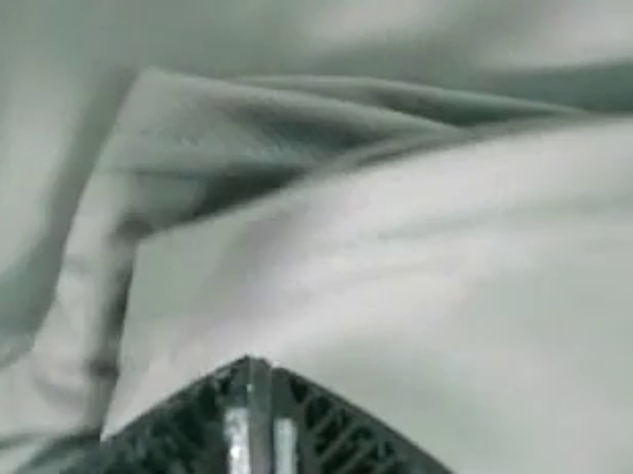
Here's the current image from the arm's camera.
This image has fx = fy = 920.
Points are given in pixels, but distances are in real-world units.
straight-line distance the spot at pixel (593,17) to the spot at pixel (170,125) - 0.075 m
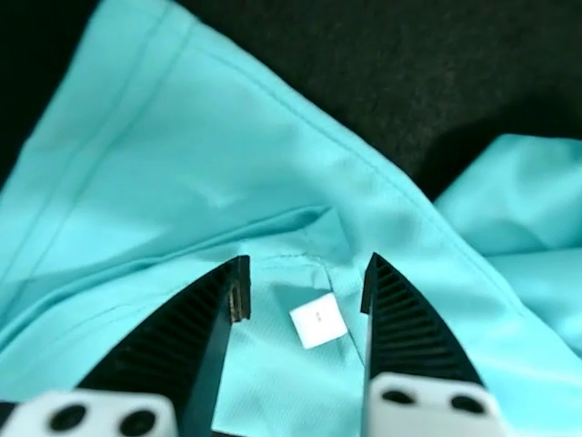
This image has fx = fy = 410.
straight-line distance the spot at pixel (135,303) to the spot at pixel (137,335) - 0.065 m
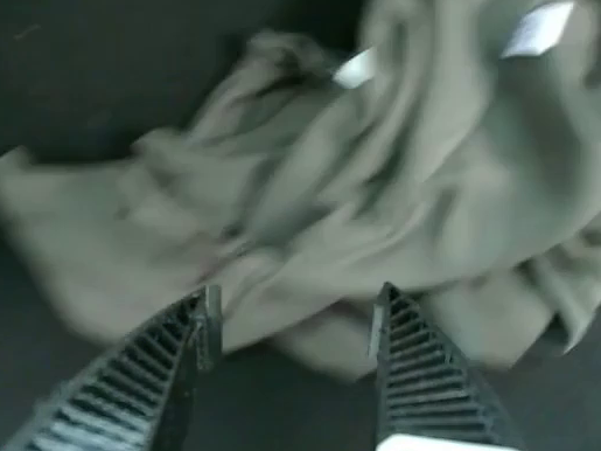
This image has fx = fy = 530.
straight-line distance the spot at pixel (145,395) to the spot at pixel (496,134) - 0.156 m
